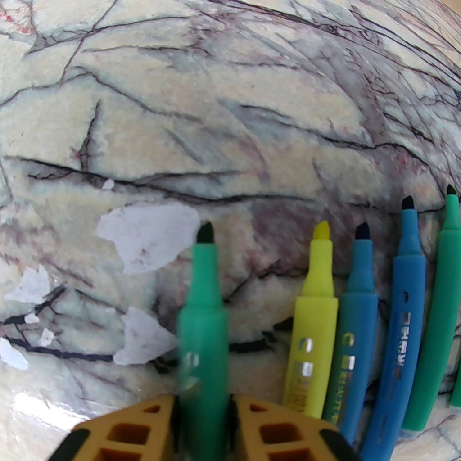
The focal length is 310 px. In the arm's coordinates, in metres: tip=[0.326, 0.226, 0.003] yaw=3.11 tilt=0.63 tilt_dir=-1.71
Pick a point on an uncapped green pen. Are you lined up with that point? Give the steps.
Uncapped green pen: at (203, 324)
Going straight down, the gripper lands at: (213, 383)
Error right in the image ≈ -0.004 m
Error up in the image ≈ 0.022 m
Image right, in the arm's axes = (cos(yaw), sin(yaw)) = (cos(3.11), sin(3.11)) = (-1.000, 0.032)
Image up, in the arm's axes = (-sin(yaw), cos(yaw)) = (-0.032, -1.000)
Move = error right × image right + error up × image up = -0.004 × (-1.000, 0.032) + 0.022 × (-0.032, -1.000) = (0.003, -0.022) m
Target = tip + move = (0.326, 0.226) + (0.003, -0.022) = (0.329, 0.204) m
Length of the move = √(0.003² + (-0.022)²) = 0.022 m
Lined up (within 0.02 m)? 0.022 ≥ 0.02, so no
